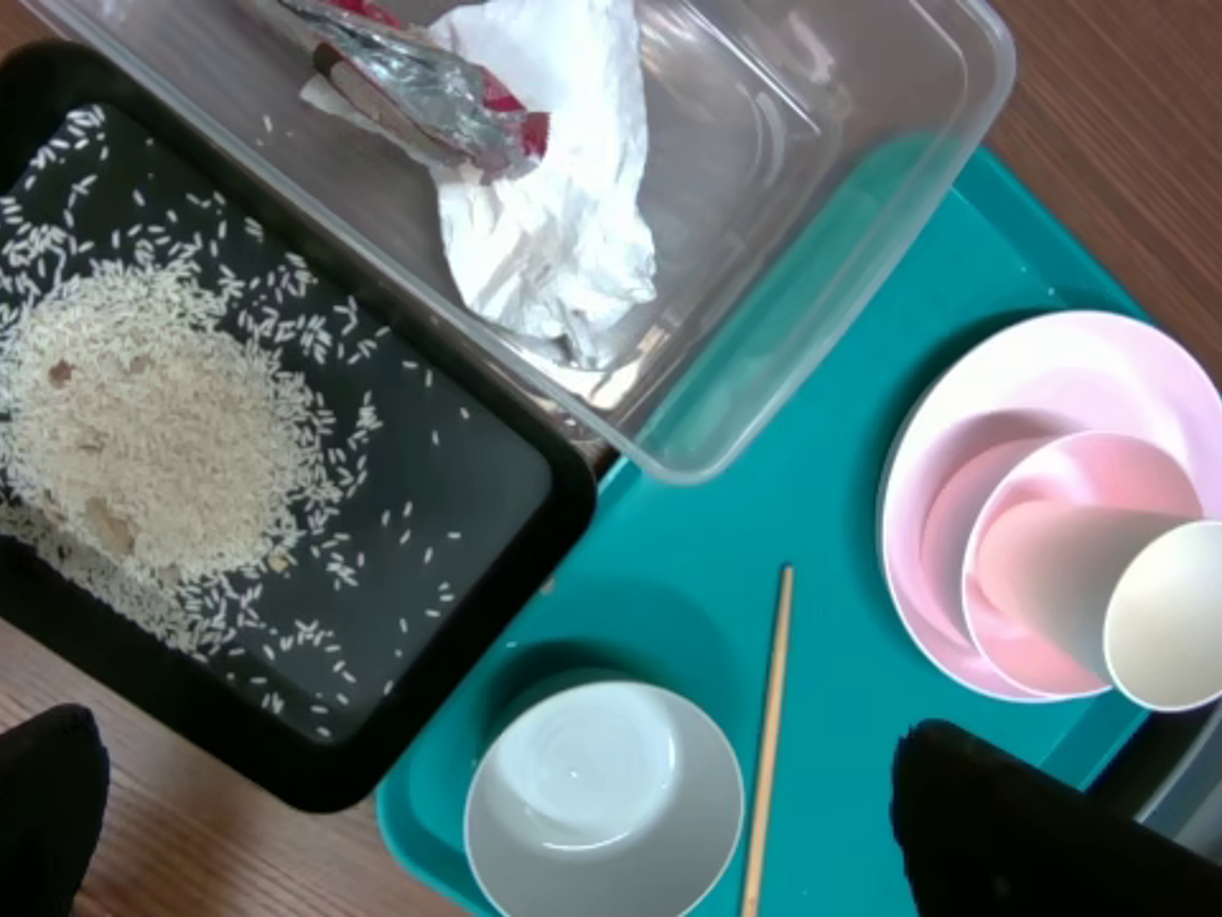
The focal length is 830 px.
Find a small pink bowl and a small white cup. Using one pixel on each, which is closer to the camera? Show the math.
Small pink bowl: pixel (1093, 469), depth ≈ 36.4 cm
Small white cup: pixel (1144, 587), depth ≈ 31.4 cm
Comparison: 31.4 < 36.4
Answer: small white cup
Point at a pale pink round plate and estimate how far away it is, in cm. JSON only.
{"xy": [1080, 370], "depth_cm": 38.7}
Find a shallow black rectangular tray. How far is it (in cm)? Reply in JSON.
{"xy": [57, 77], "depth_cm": 31.5}
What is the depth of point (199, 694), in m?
0.36
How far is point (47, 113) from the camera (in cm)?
31.8
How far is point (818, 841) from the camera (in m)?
0.41
